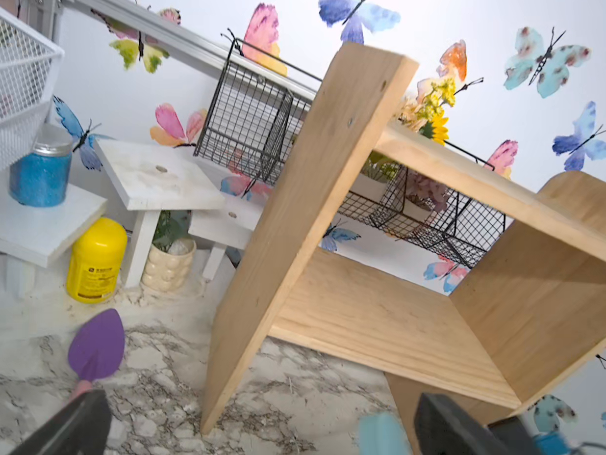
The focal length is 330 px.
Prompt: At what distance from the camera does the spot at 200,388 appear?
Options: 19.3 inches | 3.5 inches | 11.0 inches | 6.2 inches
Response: 19.3 inches

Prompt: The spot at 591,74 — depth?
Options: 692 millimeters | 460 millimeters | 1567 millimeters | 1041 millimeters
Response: 692 millimeters

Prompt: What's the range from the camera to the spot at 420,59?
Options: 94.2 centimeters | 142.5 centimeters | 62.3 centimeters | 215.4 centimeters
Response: 62.3 centimeters

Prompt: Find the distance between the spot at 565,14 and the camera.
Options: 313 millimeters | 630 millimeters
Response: 630 millimeters

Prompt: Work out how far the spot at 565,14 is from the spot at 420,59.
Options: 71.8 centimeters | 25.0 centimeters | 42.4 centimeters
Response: 25.0 centimeters

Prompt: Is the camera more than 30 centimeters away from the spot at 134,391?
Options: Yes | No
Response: Yes

